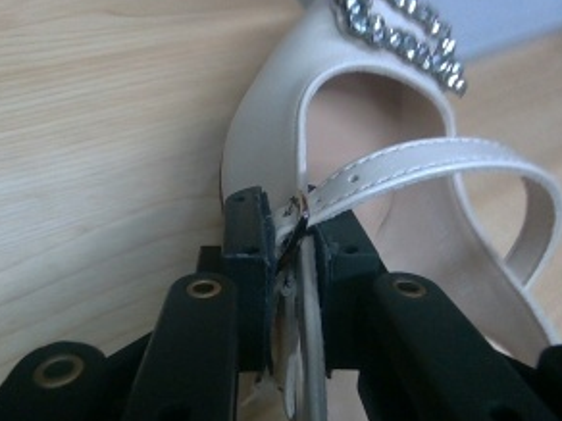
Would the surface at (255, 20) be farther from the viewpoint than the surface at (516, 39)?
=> no
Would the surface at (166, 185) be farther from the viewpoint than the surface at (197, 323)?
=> yes
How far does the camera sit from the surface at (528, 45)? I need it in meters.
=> 0.265 meters
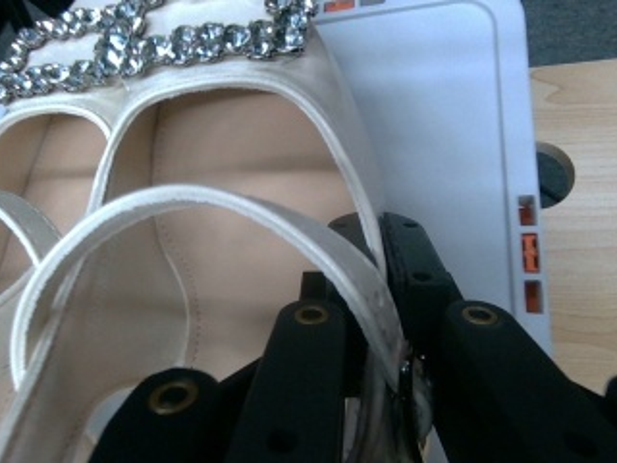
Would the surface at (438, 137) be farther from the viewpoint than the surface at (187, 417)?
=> yes
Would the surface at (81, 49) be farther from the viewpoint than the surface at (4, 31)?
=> no
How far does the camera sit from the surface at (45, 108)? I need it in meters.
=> 0.138 meters
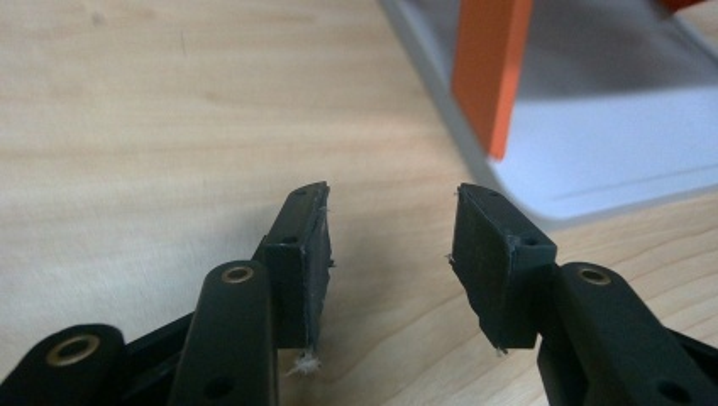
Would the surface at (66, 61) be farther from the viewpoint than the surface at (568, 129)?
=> no
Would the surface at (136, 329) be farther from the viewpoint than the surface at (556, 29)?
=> no
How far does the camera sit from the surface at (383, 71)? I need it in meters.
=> 0.175 meters
